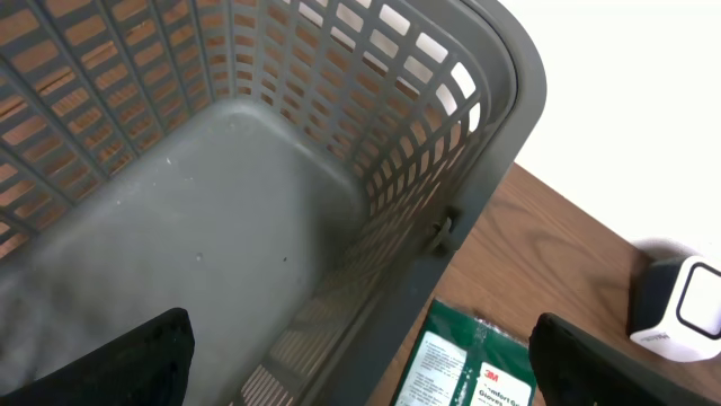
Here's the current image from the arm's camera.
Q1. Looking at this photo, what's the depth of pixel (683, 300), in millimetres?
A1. Around 459 mm.

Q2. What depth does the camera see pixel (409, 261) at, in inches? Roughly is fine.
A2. Somewhere near 7 in.

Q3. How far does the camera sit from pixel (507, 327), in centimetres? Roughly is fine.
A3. It's roughly 46 cm from the lens.

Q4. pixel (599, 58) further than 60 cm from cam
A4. No

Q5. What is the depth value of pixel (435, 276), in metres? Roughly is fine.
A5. That's 0.16 m.

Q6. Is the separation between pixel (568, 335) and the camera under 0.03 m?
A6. No

